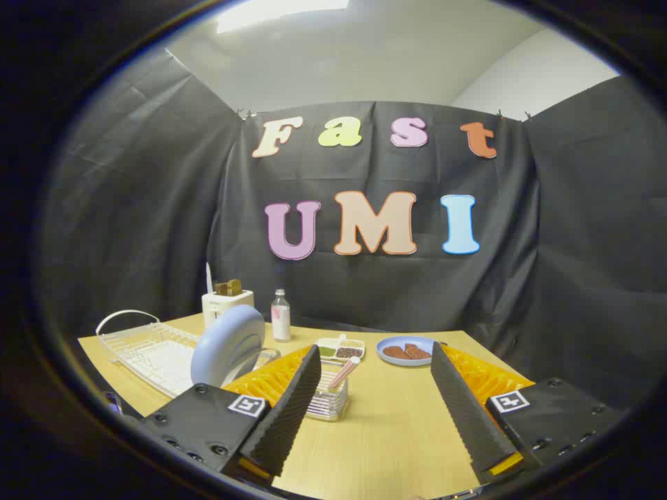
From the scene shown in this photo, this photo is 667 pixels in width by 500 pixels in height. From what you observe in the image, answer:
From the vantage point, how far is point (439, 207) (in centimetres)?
91.9

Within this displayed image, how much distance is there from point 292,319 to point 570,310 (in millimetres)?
1240

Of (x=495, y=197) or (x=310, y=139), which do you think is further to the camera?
(x=310, y=139)

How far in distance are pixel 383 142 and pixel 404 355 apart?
1094 millimetres

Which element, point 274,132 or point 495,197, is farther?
point 274,132

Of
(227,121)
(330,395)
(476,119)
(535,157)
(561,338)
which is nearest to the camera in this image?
(330,395)

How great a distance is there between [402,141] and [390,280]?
81.0 cm

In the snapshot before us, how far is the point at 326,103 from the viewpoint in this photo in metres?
1.142

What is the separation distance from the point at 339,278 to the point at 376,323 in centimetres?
29.2

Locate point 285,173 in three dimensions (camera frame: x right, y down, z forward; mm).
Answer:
(-271, -458, 1132)

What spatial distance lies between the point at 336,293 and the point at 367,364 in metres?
0.531

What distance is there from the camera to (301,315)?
107.1 cm

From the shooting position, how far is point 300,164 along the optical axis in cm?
112.0

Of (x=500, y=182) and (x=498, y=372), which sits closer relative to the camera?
(x=498, y=372)

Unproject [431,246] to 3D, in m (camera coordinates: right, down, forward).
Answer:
(0.414, -0.018, 0.906)

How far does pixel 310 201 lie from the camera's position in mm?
1088

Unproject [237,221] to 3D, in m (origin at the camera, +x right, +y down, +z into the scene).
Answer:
(-0.528, -0.178, 1.149)

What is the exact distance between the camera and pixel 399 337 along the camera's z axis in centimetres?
64.2

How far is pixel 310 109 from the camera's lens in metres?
1.152

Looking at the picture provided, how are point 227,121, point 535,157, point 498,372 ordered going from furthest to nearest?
point 227,121, point 535,157, point 498,372

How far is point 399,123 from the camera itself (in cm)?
102.2

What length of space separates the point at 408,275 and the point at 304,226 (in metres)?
0.546

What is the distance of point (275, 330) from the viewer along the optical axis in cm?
68.7
